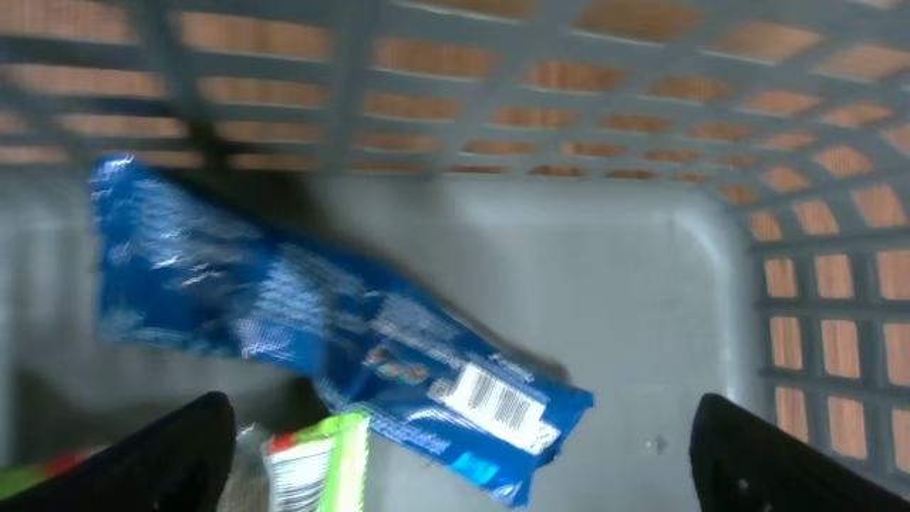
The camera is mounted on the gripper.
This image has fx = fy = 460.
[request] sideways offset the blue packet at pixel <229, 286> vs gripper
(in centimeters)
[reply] 7.0 cm to the left
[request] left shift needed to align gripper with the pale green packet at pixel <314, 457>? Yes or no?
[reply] yes
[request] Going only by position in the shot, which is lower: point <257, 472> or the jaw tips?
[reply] point <257, 472>
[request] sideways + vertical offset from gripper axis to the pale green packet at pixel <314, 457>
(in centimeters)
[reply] 4.5 cm to the left, then 5.2 cm down
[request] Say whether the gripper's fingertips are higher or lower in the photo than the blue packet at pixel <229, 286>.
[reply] lower
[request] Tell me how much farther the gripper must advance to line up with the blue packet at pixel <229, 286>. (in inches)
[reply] 2.1 in
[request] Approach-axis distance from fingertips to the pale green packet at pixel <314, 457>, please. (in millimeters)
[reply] 35 mm
